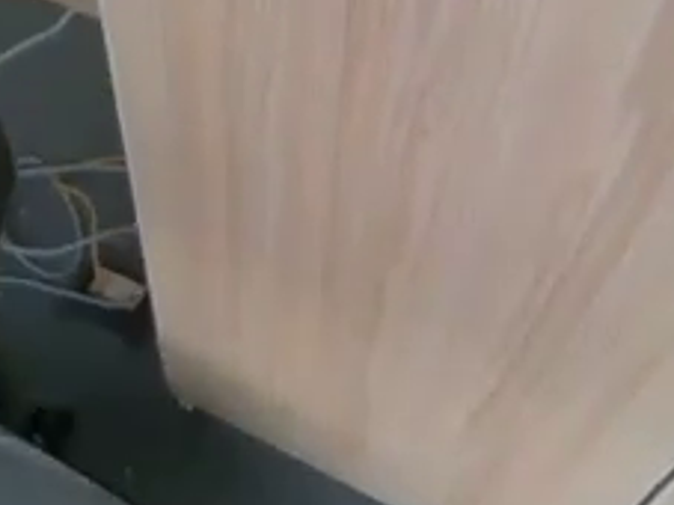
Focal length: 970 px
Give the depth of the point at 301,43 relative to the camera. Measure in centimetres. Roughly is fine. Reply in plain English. The picture puts the point at 301,43 at a depth of 55 centimetres.
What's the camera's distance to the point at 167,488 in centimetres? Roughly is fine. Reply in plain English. The camera is separated from the point at 167,488 by 110 centimetres.
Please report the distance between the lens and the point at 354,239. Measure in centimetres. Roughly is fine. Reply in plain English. The estimated depth of the point at 354,239 from the camera is 71 centimetres.
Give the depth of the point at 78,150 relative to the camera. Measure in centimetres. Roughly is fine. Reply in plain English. The camera sees the point at 78,150 at a depth of 130 centimetres.
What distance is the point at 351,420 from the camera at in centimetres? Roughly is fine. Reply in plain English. The camera's distance to the point at 351,420 comes out to 101 centimetres.
